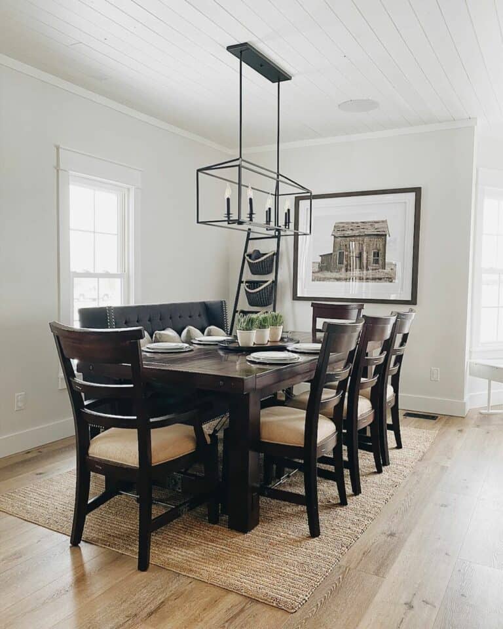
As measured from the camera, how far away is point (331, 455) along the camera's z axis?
3.60m

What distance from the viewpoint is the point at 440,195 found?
4.80 m

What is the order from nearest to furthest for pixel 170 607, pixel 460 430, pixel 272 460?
pixel 170 607 < pixel 272 460 < pixel 460 430

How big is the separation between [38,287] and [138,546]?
2.11 metres

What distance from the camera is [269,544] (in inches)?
93.4

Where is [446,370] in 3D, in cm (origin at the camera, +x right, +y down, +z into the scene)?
(175, 50, 484)

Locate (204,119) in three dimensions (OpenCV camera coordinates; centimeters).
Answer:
(-41, -171, 473)

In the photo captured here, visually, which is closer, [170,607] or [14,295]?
[170,607]

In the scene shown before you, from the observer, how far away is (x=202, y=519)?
2.60 m

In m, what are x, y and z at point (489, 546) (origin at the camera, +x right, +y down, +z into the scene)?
(1.06, 1.03, 2.40)

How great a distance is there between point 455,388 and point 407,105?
245 centimetres

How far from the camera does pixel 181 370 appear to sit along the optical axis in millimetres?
2412

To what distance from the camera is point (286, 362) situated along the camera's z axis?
263 cm

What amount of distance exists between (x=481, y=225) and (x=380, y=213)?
3.32ft

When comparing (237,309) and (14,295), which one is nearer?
(14,295)

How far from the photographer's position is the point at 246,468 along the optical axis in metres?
2.44

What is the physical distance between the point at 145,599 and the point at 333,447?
1147mm

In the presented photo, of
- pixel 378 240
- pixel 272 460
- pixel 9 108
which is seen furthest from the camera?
pixel 378 240

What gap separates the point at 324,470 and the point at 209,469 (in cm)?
67

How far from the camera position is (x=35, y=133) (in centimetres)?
365

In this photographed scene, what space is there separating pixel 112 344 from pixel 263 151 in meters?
4.14

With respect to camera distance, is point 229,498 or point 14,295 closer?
point 229,498

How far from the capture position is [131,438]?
7.50ft
